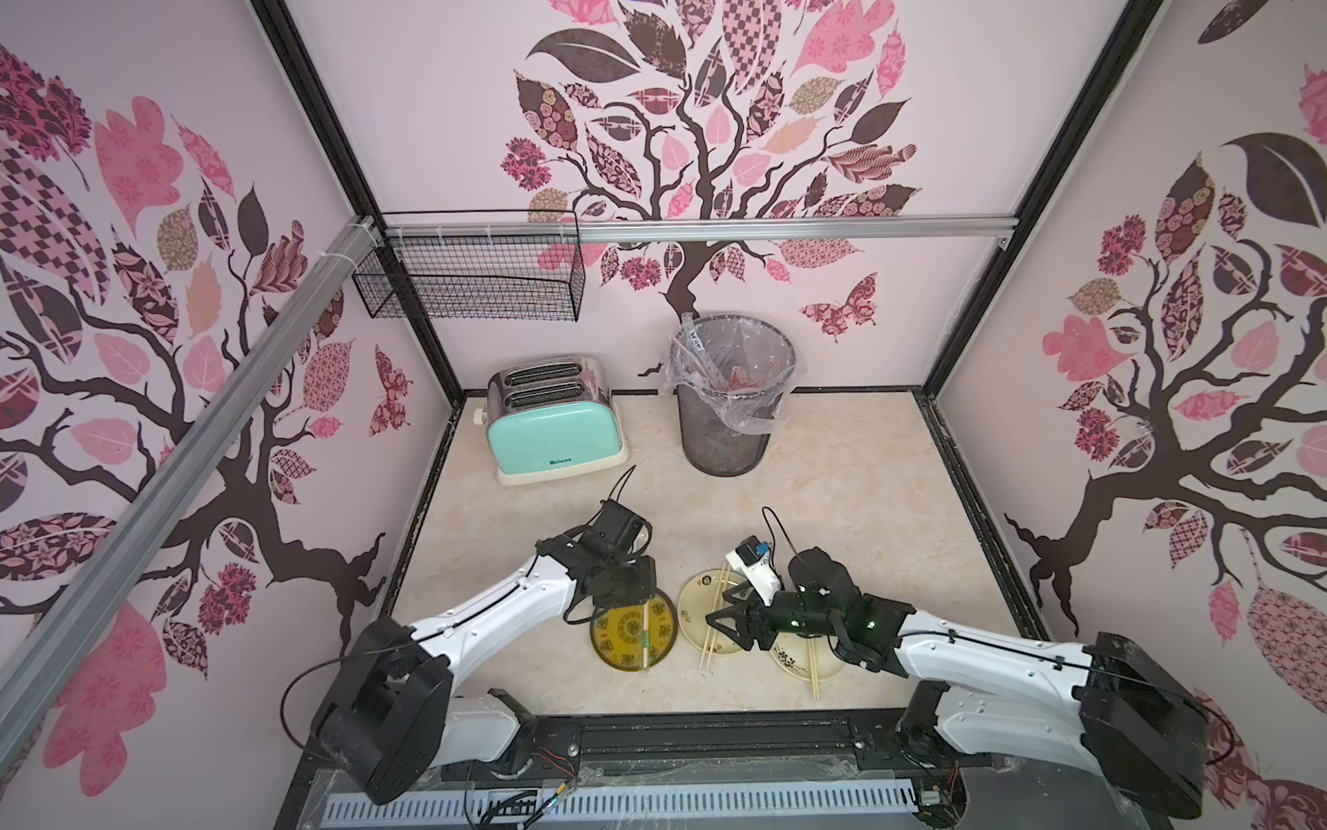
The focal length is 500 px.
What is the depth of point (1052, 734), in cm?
51.3
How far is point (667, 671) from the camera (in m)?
0.83
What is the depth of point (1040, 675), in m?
0.47
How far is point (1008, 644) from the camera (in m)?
0.51
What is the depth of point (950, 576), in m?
0.94
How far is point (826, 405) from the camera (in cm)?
121.6
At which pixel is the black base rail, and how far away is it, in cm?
(545, 749), 74.0 cm
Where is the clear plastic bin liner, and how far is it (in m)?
(746, 366), 1.059 m
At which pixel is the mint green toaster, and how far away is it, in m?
(551, 418), 0.942 m
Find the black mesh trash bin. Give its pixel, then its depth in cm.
(732, 374), 109.6 cm
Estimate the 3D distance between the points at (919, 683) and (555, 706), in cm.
55.0
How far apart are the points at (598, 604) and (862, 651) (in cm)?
38.0
